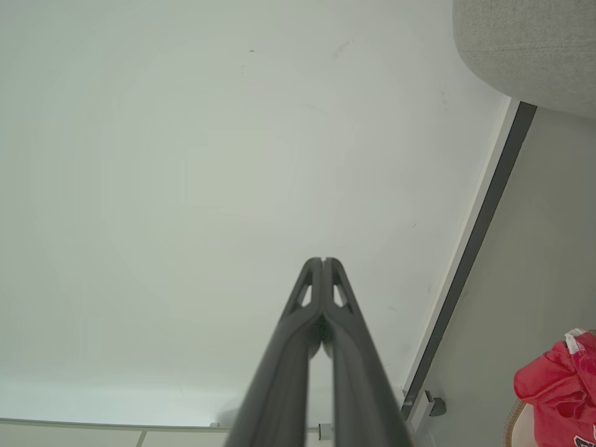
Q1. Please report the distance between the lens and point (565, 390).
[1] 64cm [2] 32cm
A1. 2

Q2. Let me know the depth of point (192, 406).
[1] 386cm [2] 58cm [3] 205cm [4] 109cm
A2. 4

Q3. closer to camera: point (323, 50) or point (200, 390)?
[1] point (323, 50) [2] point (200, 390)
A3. 1

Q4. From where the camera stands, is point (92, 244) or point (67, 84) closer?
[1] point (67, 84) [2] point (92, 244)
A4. 1

